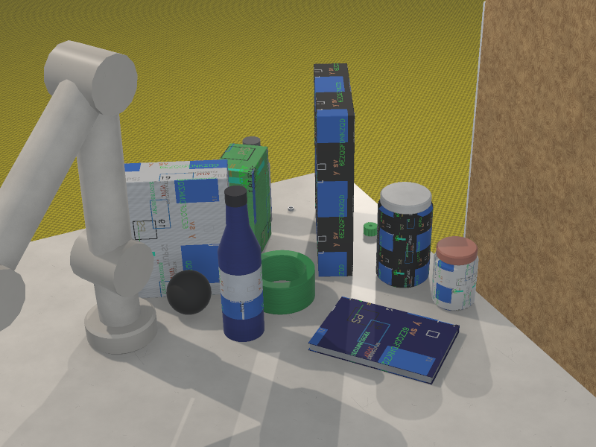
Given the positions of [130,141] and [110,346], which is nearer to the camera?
[110,346]

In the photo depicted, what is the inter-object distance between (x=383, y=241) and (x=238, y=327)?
26.1cm

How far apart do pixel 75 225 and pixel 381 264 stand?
6.228ft

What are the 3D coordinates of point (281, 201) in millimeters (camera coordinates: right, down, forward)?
(-29, -40, 1681)

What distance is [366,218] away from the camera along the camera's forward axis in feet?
5.327

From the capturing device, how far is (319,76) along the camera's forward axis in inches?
57.43

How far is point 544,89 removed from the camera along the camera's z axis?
1.678 meters

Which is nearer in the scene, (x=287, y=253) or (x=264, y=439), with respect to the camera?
(x=264, y=439)

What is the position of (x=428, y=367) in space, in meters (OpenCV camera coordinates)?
(0.175, 0.195, 1.258)

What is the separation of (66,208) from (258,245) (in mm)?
2072

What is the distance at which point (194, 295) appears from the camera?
1.354m

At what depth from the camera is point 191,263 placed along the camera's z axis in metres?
1.403

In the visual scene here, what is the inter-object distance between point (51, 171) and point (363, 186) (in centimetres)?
227.7

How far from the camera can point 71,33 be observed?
15.634 ft

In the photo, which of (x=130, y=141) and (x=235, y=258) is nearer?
(x=235, y=258)

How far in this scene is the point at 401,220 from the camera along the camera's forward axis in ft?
4.506

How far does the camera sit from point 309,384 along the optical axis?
4.110ft
